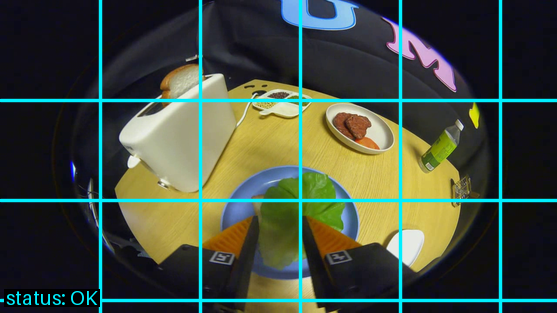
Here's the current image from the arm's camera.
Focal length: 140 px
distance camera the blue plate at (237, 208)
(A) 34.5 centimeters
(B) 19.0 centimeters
B
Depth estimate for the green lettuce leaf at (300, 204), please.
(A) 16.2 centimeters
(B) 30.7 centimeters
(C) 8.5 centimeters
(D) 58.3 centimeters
A
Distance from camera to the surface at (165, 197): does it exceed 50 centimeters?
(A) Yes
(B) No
B
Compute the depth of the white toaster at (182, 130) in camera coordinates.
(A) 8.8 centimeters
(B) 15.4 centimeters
B
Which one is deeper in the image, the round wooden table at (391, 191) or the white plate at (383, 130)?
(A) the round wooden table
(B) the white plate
B
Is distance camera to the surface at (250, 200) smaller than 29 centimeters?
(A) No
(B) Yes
B
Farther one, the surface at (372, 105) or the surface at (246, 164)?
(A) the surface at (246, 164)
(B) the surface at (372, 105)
B
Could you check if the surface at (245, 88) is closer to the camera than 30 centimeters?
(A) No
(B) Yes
A
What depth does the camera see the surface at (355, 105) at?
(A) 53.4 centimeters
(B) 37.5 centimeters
B
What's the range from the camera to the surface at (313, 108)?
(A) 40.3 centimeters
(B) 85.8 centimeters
A
